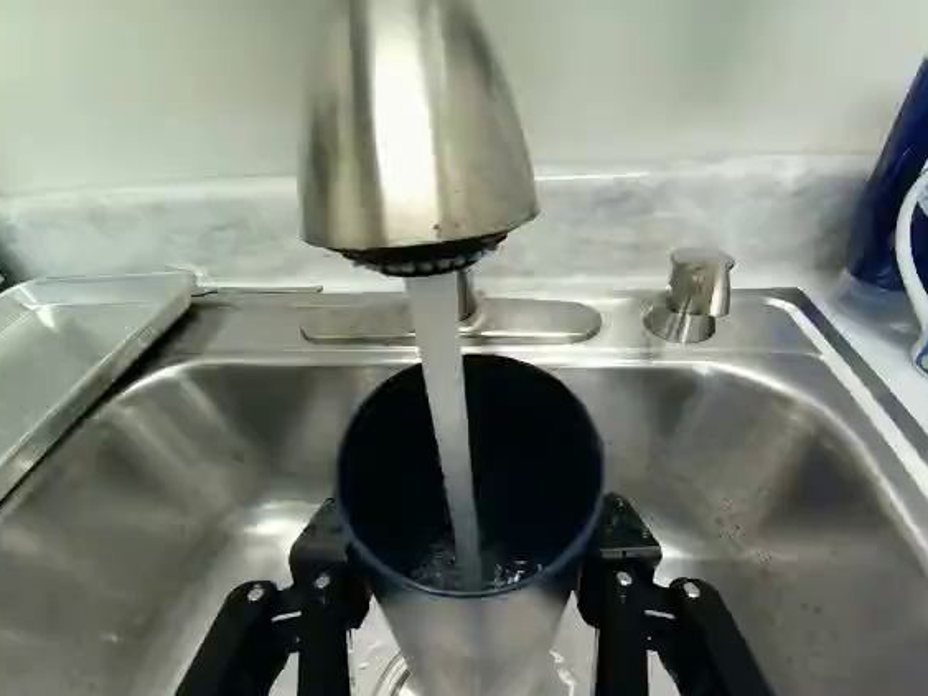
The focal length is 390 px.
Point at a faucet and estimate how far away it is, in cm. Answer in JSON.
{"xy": [683, 314], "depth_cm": 30.5}
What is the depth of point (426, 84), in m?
0.07
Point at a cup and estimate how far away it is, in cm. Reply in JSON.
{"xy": [475, 647], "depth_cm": 11.1}
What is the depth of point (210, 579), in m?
0.39
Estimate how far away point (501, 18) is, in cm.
28.1
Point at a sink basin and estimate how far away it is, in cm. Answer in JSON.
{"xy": [787, 487], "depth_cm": 27.7}
